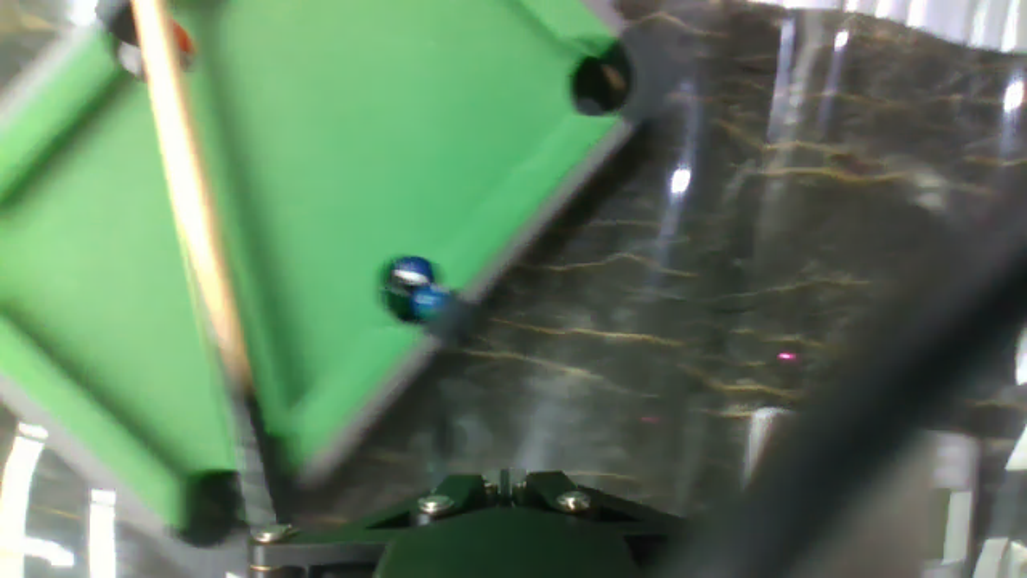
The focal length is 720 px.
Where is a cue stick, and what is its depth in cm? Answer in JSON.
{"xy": [194, 209], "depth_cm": 33.8}
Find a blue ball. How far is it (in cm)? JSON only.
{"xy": [429, 299], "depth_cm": 37.6}
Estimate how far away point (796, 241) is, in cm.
42.8
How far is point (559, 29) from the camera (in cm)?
36.2
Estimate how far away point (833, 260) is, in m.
0.428
